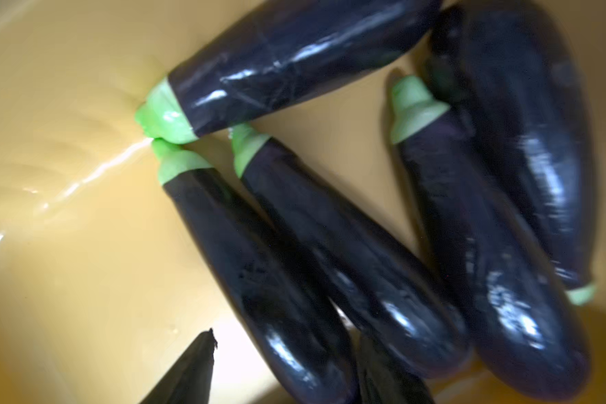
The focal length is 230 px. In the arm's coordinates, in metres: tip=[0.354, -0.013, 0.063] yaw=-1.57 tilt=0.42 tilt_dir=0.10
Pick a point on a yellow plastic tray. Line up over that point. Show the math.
Yellow plastic tray: pixel (46, 249)
Where the gripper would land: (283, 336)
Offset right in the picture ≈ -0.153 m
Offset up in the picture ≈ 0.024 m
Picture right, in the arm's axes = (cos(yaw), sin(yaw)) = (cos(-1.57), sin(-1.57)) = (0.001, -1.000)
Picture up, in the arm's axes = (-sin(yaw), cos(yaw)) = (1.000, 0.001)
Move = offset right * picture right + offset up * picture up = -0.153 * (0.001, -1.000) + 0.024 * (1.000, 0.001) = (0.024, 0.153) m
Target = tip + move = (0.354, -0.013) + (0.024, 0.153) = (0.378, 0.140) m
Length of the move = sqrt(0.024^2 + 0.153^2) = 0.155 m
Lined up before moving (within 0.02 m)? 0.155 >= 0.02, so no
